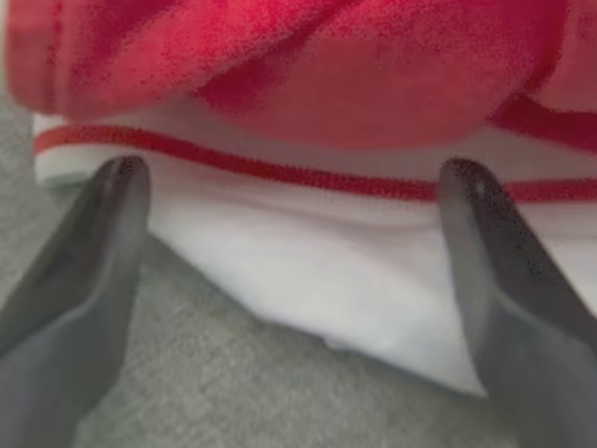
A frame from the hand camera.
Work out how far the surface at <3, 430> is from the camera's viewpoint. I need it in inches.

2.8 in

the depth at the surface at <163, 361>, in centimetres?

11.0 cm

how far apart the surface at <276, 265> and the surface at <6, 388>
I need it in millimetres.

49 mm

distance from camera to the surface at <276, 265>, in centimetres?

11.5 cm

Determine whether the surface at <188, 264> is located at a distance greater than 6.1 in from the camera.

no

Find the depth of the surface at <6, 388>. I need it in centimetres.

7.3 cm

